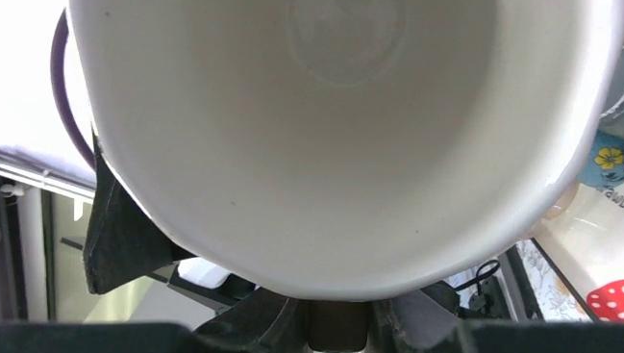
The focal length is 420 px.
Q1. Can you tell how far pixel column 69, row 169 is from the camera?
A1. Approximately 86.8 centimeters.

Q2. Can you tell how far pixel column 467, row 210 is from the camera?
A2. Approximately 8.8 centimeters.

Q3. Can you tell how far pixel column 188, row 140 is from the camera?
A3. Approximately 9.6 centimeters.

